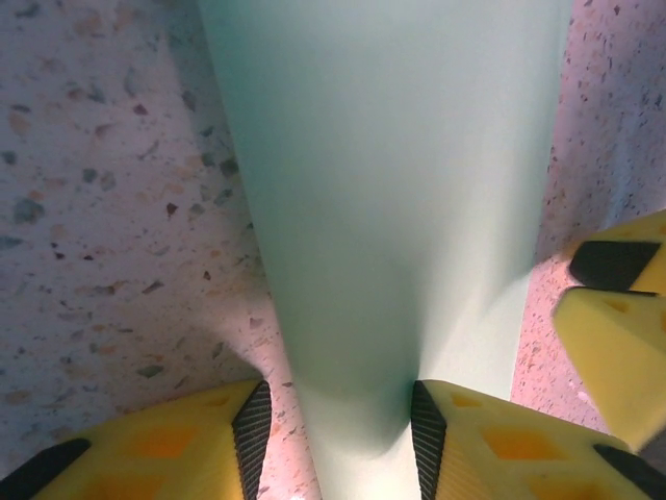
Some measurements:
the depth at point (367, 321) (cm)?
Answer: 9.4
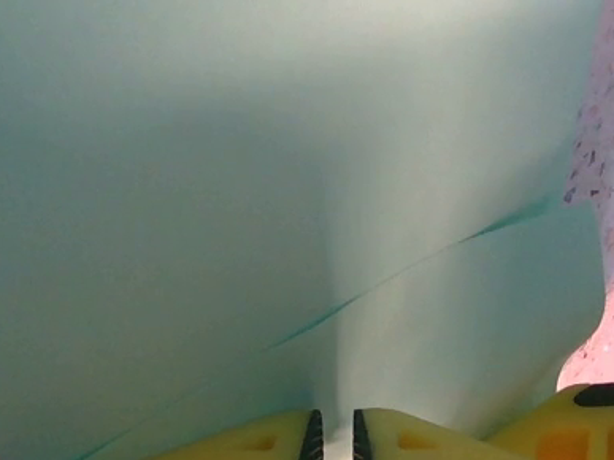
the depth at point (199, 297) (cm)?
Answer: 7.2
